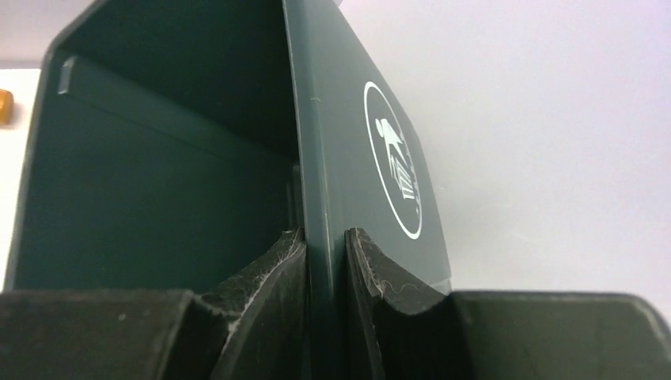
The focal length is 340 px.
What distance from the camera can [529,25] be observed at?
0.396m

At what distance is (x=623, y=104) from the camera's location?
35.2cm

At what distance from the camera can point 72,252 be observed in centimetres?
26.8

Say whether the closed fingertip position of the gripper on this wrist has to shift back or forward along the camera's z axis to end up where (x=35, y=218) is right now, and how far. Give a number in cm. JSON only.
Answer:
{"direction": "forward", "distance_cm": 10.4}

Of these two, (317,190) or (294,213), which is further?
(294,213)

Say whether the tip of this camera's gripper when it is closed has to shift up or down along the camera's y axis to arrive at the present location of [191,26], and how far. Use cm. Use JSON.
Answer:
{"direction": "up", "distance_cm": 15.3}

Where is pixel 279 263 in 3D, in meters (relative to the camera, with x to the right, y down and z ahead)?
(-0.015, 0.021, 0.096)

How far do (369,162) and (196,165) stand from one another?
253 millimetres

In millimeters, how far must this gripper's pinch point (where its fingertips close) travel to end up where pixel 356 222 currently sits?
14

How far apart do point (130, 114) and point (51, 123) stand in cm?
6.5

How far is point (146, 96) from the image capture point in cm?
34.0

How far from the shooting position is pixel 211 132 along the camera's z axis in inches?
15.74

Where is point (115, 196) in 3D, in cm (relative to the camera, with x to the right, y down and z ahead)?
(-19.5, 0.6, 30.4)

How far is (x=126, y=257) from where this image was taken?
0.300 metres

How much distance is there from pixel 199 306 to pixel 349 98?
6.49 inches

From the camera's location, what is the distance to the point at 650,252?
0.366 m

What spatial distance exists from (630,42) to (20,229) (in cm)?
55.7

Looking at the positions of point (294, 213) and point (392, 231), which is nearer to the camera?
point (392, 231)

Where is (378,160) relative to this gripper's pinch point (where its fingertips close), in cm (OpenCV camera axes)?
(3.1, -3.6, 5.9)

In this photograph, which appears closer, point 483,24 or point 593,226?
point 593,226

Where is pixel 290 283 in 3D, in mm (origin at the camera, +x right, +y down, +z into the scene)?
(-10, 23, 83)

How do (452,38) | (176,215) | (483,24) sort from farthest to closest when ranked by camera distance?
1. (452,38)
2. (483,24)
3. (176,215)

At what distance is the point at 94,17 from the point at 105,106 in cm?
8.0

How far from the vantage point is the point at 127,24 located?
0.878ft

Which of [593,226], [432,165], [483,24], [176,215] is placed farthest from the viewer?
[432,165]

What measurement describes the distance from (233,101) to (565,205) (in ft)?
1.351

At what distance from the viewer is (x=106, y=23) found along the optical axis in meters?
0.264
